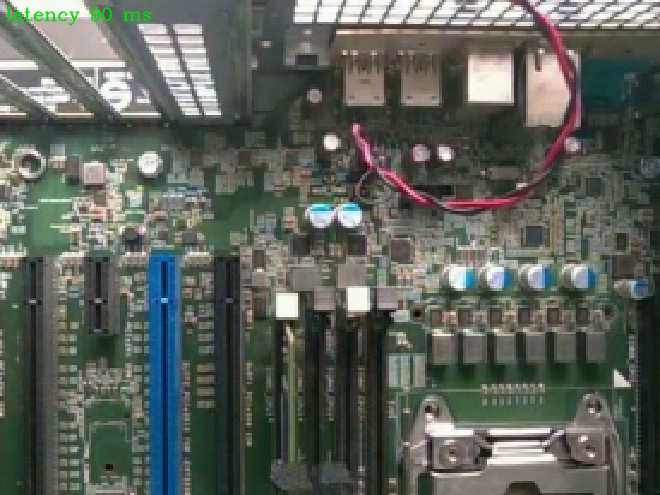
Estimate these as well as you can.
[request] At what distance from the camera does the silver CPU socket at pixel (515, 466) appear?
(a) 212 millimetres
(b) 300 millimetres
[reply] (a)
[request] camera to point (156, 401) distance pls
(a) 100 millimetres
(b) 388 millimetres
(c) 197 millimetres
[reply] (c)
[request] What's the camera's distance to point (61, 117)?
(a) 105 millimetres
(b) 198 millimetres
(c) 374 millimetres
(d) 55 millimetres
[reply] (b)
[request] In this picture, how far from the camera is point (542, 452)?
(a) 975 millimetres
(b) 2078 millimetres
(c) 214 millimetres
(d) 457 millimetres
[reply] (c)
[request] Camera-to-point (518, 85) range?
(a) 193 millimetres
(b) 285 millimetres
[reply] (a)
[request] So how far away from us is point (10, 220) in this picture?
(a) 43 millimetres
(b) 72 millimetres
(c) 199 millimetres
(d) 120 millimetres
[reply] (c)
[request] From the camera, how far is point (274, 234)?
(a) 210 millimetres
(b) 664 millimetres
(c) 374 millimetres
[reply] (a)
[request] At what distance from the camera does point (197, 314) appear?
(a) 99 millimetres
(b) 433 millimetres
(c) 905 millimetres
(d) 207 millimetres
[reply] (d)
